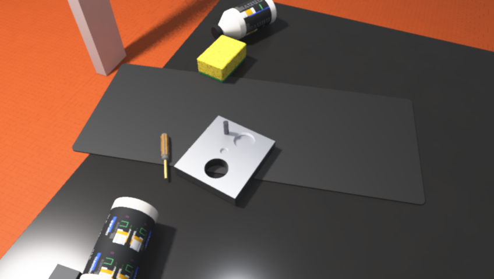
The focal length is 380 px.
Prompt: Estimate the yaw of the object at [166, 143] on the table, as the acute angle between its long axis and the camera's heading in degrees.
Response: 9

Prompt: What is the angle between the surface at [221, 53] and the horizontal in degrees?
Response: 0

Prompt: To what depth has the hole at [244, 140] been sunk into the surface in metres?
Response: 0.007

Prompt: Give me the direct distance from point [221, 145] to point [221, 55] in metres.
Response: 0.223

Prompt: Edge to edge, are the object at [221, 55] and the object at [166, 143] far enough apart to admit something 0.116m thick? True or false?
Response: True

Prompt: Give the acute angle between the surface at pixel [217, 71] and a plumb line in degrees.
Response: 0

